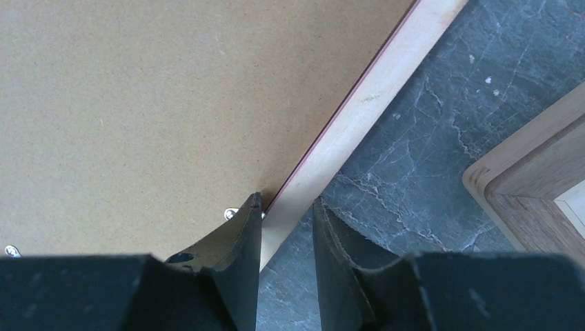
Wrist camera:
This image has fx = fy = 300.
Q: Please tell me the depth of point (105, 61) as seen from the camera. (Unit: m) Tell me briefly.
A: Around 0.141 m.
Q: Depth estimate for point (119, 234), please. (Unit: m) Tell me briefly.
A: Looks like 0.165 m.
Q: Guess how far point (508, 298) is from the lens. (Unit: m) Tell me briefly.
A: 0.030 m, roughly.
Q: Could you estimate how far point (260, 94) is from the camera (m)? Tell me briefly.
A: 0.140 m or so.
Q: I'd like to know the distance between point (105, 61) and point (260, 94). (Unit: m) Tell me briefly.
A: Somewhere around 0.076 m.
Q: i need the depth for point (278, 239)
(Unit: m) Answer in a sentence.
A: Point (278, 239) sits about 0.151 m away.
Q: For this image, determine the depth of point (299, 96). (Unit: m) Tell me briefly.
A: About 0.139 m from the camera.
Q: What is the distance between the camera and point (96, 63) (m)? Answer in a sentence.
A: The depth is 0.141 m.
